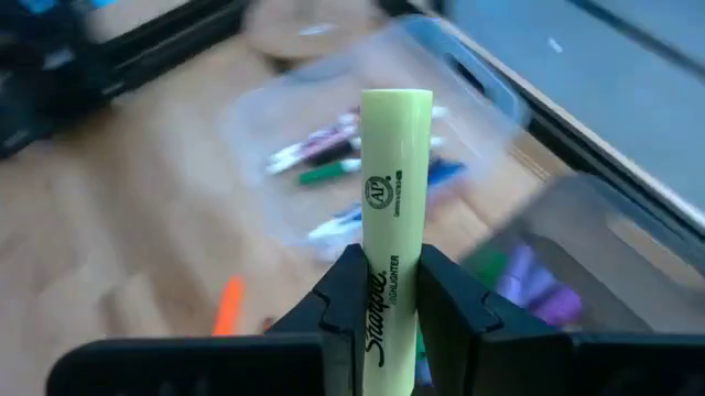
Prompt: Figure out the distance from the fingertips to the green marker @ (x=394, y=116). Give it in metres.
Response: 0.049 m

